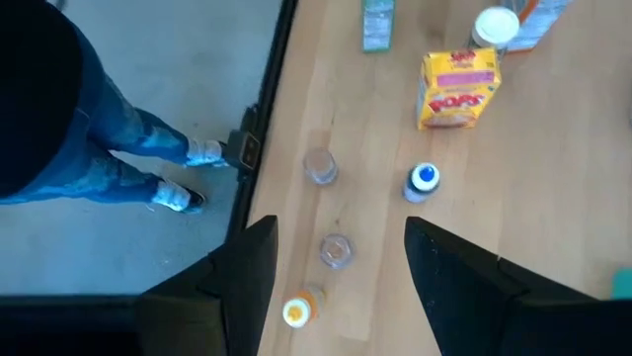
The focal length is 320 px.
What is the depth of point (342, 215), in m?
0.440
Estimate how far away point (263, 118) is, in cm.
48.6
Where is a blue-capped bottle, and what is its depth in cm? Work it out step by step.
Pixel: (422, 182)
Edges: (410, 172), (430, 193)
Apparent size = sqrt((430 - 410)^2 + (193 - 172)^2) = 29 px
Actual size: about 3.2 cm
Distance = focal length * actual size / apparent size = 320 * 3.2 / 29 = 35.3 cm
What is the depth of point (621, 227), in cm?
37.8
